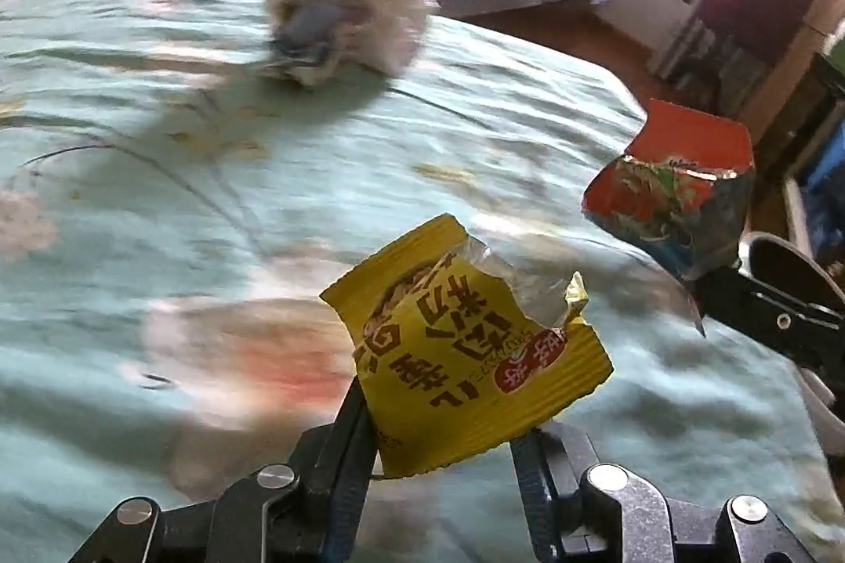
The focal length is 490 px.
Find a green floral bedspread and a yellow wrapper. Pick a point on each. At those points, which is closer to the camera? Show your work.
Green floral bedspread: at (94, 229), depth ≈ 14.6 cm
Yellow wrapper: at (460, 370), depth ≈ 9.9 cm
Compare the depths: 9.9 < 14.6
Closer: yellow wrapper
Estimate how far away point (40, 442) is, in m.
0.096
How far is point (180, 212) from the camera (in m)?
0.165
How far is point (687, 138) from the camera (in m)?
0.164
